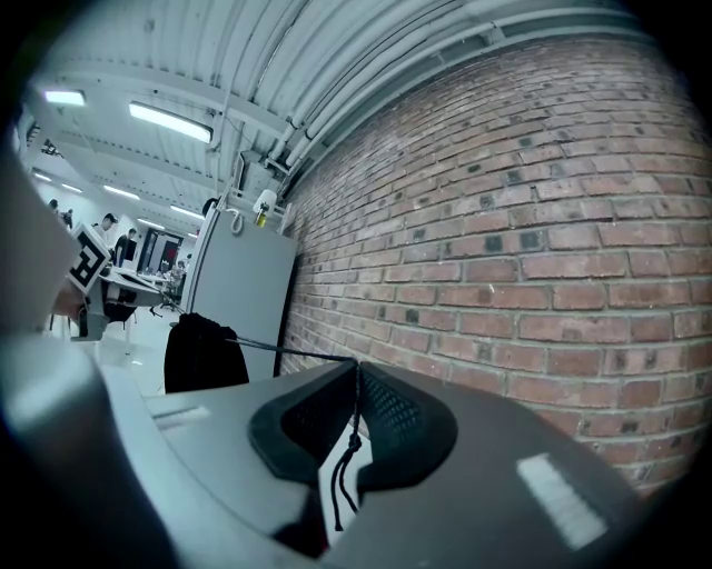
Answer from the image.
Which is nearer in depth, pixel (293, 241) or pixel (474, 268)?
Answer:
pixel (474, 268)
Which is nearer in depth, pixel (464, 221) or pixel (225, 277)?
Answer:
pixel (464, 221)
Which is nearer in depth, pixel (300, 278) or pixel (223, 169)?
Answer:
pixel (300, 278)
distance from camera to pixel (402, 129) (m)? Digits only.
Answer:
0.631
